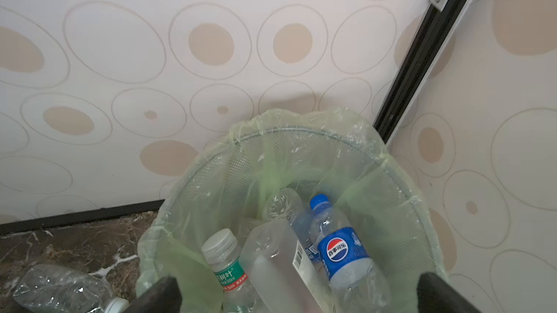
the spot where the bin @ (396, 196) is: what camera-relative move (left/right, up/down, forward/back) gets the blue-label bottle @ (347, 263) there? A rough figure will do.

5 cm right, 8 cm up, 2 cm back

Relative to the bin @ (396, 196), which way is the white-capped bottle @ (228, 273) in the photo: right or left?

left

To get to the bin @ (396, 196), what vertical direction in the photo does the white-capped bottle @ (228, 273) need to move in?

up

